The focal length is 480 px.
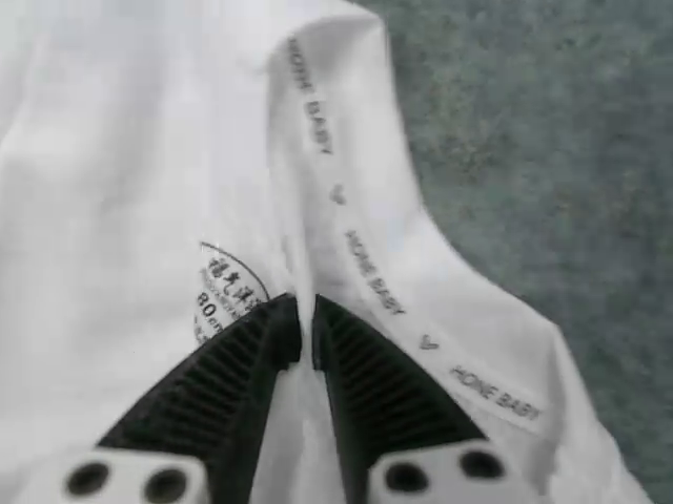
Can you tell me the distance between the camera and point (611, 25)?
0.118 metres

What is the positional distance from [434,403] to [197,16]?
0.336ft

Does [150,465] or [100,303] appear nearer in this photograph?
[150,465]

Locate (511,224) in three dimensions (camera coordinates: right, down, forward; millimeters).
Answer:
(47, -6, 124)

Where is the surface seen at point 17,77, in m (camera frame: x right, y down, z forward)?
(-0.076, -0.041, 0.116)

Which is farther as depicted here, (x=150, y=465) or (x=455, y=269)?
(x=455, y=269)

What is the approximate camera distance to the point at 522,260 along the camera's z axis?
0.413ft

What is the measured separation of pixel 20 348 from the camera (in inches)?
4.87

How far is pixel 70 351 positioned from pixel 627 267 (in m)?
0.147

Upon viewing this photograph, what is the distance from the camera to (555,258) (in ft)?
0.413

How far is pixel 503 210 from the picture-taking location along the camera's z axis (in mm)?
124

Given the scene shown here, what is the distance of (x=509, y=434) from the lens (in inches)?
4.90

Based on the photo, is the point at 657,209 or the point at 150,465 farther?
the point at 657,209

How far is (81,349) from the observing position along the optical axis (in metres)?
0.124

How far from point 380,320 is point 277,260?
1.21 inches

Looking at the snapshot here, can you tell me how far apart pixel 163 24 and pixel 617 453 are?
164 millimetres

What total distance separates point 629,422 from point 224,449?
0.115m

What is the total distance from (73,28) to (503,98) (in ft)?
0.347

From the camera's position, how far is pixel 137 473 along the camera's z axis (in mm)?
73

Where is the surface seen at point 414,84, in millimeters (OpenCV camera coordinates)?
(21, -40, 119)

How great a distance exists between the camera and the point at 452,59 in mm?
118
